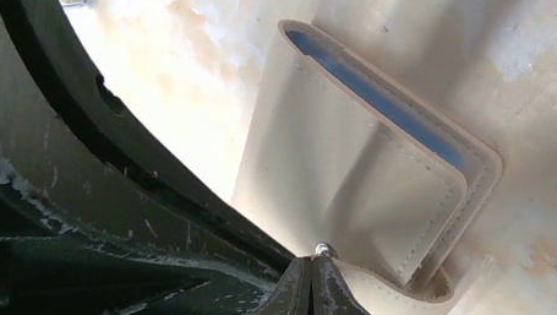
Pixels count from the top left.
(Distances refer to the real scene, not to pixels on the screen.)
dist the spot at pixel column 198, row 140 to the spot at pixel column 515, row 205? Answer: 13.8 cm
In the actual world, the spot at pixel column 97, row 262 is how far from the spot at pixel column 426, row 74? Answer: 9.4 cm
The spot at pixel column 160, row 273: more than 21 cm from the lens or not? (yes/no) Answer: no
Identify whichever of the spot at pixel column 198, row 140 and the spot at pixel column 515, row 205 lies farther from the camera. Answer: the spot at pixel column 198, row 140
